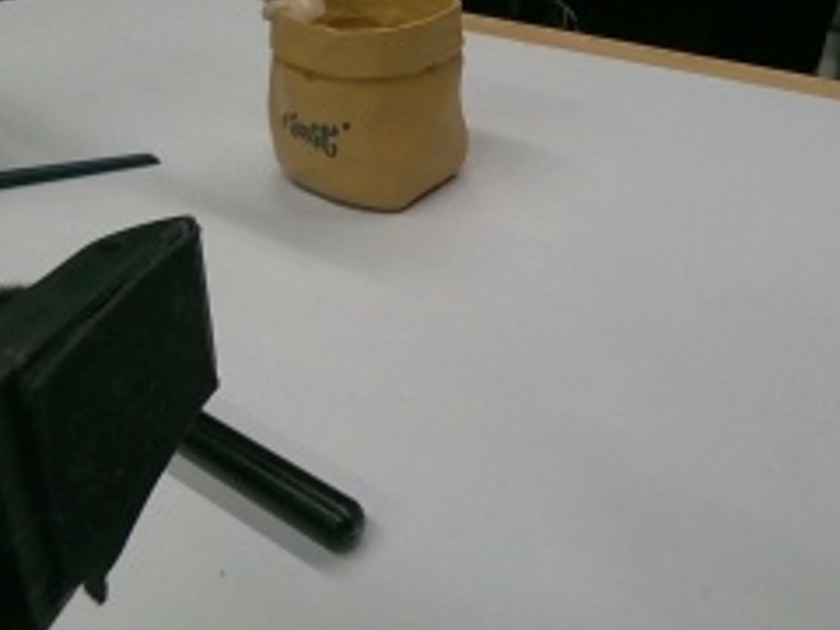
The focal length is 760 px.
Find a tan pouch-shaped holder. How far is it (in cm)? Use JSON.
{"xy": [365, 68], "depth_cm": 27.8}
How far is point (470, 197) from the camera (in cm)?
32.4
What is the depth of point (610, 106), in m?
0.414
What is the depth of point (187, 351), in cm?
8.1
